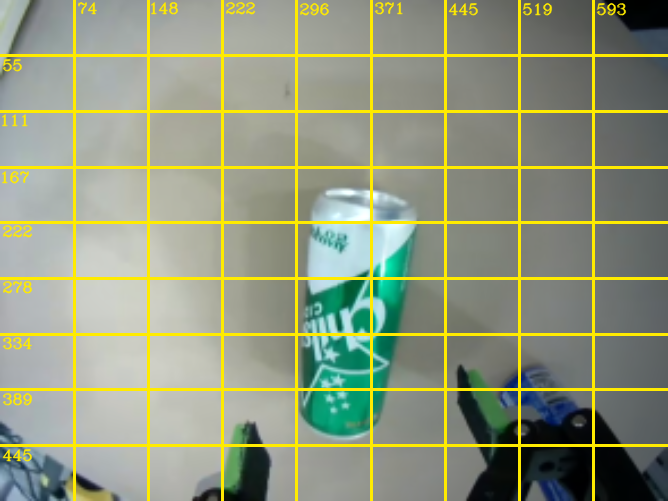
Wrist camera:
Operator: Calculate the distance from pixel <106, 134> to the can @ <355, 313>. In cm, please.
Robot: Just about 16.9 cm.
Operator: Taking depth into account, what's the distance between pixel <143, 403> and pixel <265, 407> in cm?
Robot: About 9.8 cm.
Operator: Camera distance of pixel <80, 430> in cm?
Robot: 26.5 cm from the camera.
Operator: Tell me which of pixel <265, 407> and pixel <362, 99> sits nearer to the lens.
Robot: Closer: pixel <362, 99>
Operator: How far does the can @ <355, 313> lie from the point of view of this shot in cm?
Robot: Close to 17.7 cm.
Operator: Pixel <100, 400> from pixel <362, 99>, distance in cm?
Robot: Looks like 29.1 cm.
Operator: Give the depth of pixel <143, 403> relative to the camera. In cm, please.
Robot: About 25.6 cm.
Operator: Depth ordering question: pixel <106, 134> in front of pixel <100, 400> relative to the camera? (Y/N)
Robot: Y
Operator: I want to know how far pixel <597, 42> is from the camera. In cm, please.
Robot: The camera is 17.4 cm from pixel <597, 42>.
